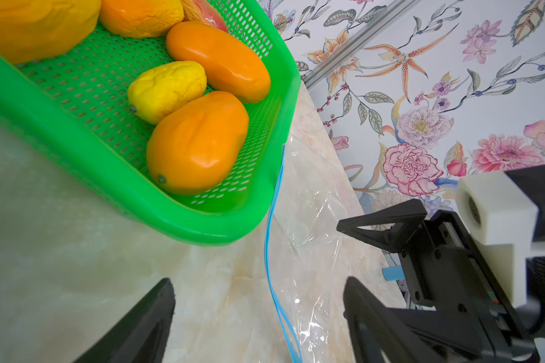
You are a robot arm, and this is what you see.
my fingertips and the smaller yellow mango seen at (167, 90): how far apart?
~6.7 in.

my fingertips and the orange mango seen at (197, 142): how far apart?
~4.3 in.

my fingertips and the green basket seen at (190, 229): how far apart?
~1.7 in.

